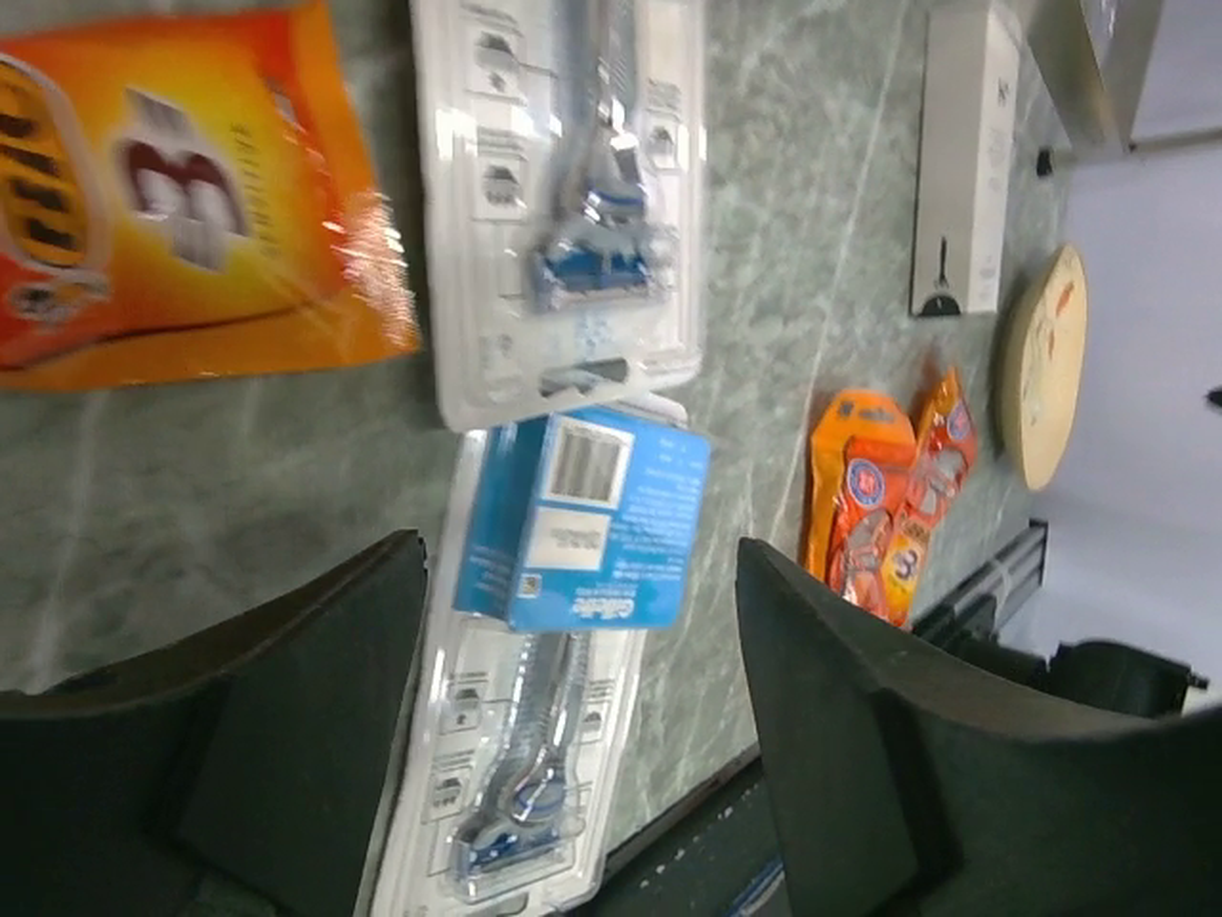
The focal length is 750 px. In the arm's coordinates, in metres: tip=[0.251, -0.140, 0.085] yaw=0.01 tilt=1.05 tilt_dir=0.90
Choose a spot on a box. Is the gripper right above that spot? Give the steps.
Box: at (974, 37)
Where the gripper would land: (374, 499)
Gap right in the image ≈ 0.336 m
Gap up in the image ≈ 0.209 m
Image right, in the arm's axes = (cos(yaw), sin(yaw)) = (cos(0.01), sin(0.01)) = (1.000, 0.010)
Image up, in the arm's axes = (-sin(yaw), cos(yaw)) = (-0.010, 1.000)
Move = gap right × image right + gap up × image up = 0.336 × (1.000, 0.010) + 0.209 × (-0.010, 1.000) = (0.334, 0.212) m
Goal = tip + move = (0.251, -0.140) + (0.334, 0.212) = (0.585, 0.072) m
Length of the move = √(0.334² + 0.212²) = 0.396 m
Lined up (within 0.02 m)? 0.396 ≥ 0.02, so no
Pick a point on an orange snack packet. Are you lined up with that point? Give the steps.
Orange snack packet: at (197, 228)
Where the gripper would land: (374, 499)
Gap right in the image ≈ -0.053 m
Gap up in the image ≈ 0.061 m
Image right, in the arm's axes = (cos(yaw), sin(yaw)) = (cos(0.01), sin(0.01)) = (1.000, 0.010)
Image up, in the arm's axes = (-sin(yaw), cos(yaw)) = (-0.010, 1.000)
Move = gap right × image right + gap up × image up = -0.053 × (1.000, 0.010) + 0.061 × (-0.010, 1.000) = (-0.054, 0.060) m
Goal = tip + move = (0.251, -0.140) + (-0.054, 0.060) = (0.197, -0.080) m
Length of the move = √((-0.054)² + 0.060²) = 0.081 m
Lined up (within 0.02 m)? 0.081 ≥ 0.02, so no
